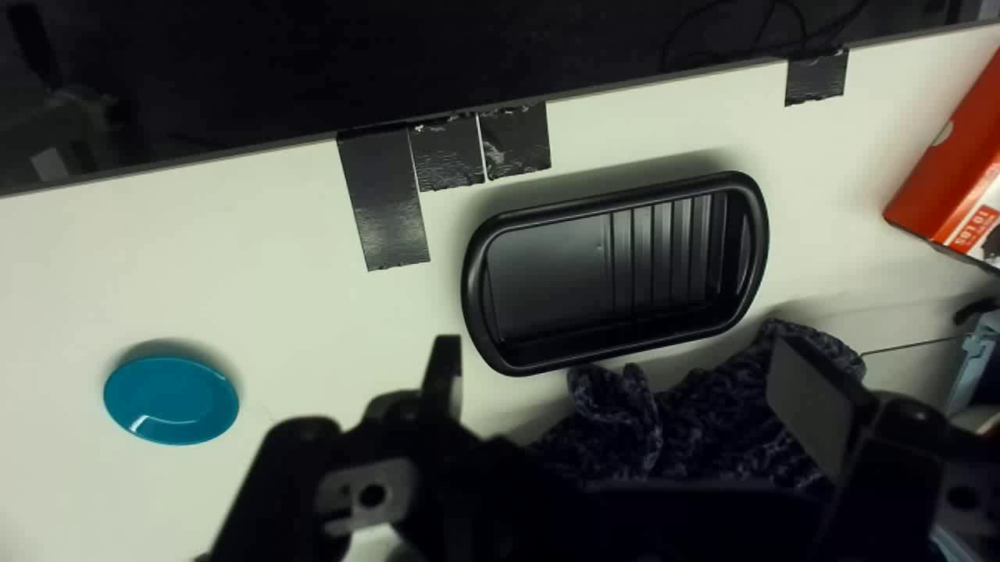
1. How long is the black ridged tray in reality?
The longest measurement of the black ridged tray is around 25.9 centimeters.
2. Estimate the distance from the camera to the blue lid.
The blue lid appears at a camera distance of 47.1 centimeters.
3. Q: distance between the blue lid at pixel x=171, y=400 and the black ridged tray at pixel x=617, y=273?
The distance from the blue lid to the black ridged tray is 38.5 centimeters.
